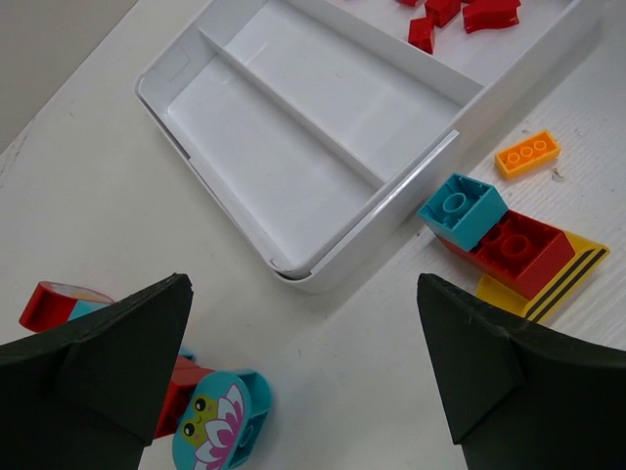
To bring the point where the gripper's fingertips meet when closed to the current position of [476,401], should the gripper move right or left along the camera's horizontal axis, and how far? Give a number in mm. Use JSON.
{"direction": "right", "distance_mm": 47}

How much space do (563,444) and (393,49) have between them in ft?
0.879

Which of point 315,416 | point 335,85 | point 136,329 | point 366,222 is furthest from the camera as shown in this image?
point 335,85

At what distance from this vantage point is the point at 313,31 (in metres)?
0.332

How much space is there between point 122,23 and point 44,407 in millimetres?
538

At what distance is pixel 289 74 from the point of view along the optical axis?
1.072 ft

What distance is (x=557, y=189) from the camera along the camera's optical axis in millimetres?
222

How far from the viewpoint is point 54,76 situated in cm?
47.4

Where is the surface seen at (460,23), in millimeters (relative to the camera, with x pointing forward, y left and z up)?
(276, -105, 158)

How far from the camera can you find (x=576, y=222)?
0.213 m

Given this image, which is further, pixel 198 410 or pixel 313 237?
pixel 313 237

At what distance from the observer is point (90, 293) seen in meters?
0.325

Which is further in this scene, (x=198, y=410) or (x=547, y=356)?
(x=198, y=410)

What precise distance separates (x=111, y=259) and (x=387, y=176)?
262 mm

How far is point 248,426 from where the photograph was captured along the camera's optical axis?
0.728ft

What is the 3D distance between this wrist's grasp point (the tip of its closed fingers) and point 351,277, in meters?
0.110

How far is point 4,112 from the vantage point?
1.533ft

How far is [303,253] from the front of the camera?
0.265 metres

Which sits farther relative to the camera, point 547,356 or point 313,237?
point 313,237

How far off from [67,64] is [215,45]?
25.3 cm

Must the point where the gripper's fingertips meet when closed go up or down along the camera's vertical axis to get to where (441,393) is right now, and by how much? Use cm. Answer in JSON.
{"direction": "down", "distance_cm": 3.3}

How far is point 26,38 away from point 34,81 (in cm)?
5.0

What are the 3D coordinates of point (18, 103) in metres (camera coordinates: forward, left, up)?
(0.470, 0.369, 0.170)

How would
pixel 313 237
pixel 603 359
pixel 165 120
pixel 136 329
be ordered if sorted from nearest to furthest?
pixel 603 359
pixel 136 329
pixel 313 237
pixel 165 120

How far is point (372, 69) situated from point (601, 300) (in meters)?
0.216

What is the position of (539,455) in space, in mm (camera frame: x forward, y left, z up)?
(73, -43, -42)

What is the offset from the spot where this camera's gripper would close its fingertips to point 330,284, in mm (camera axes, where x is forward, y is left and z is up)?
(96, -15, -12)
